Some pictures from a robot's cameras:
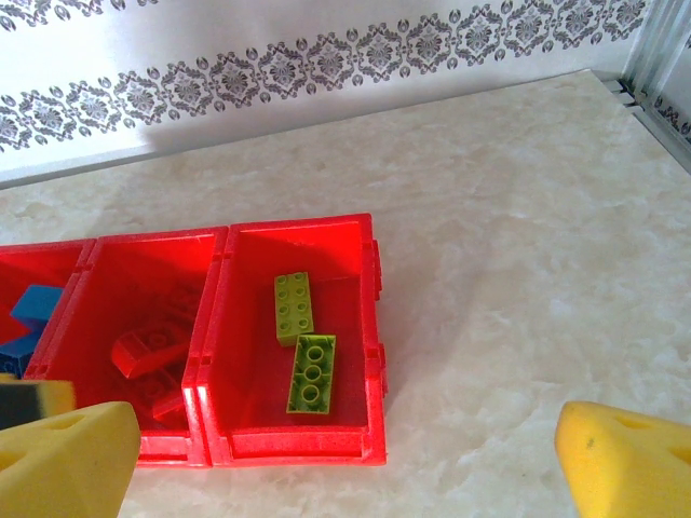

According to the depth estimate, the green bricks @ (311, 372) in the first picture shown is 13.1 inches from the camera.
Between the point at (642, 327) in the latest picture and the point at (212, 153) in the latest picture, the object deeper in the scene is the point at (212, 153) in the latest picture.
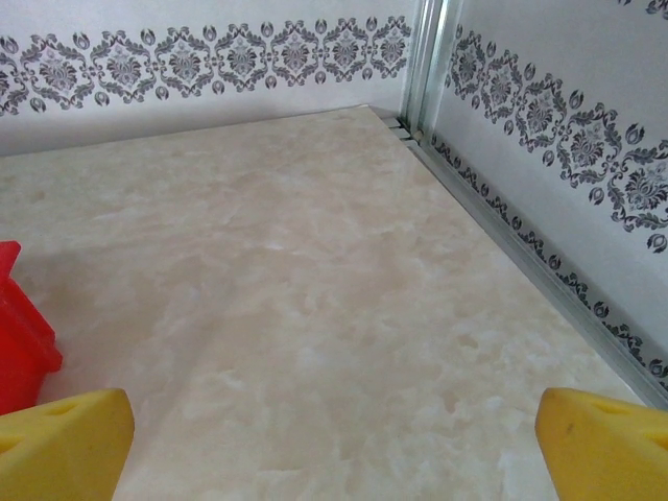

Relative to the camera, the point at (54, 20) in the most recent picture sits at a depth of 14.6 inches.
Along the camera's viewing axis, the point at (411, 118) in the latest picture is 21.4 inches out.
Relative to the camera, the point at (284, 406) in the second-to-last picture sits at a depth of 13.3 inches.
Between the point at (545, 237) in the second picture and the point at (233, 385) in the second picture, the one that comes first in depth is the point at (233, 385) in the second picture.
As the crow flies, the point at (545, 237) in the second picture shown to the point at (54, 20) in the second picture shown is 19.7 inches.
